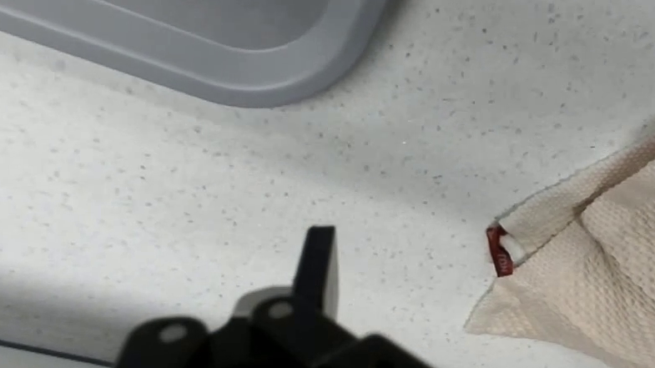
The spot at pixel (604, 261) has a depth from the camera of 33 cm.
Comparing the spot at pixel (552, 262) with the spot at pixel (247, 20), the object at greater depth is the spot at pixel (552, 262).
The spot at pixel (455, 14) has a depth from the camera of 26 cm.
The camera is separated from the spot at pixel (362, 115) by 30 cm.
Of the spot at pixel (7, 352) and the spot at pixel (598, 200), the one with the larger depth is the spot at pixel (7, 352).
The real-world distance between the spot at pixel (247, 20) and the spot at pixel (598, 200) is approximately 20 cm.
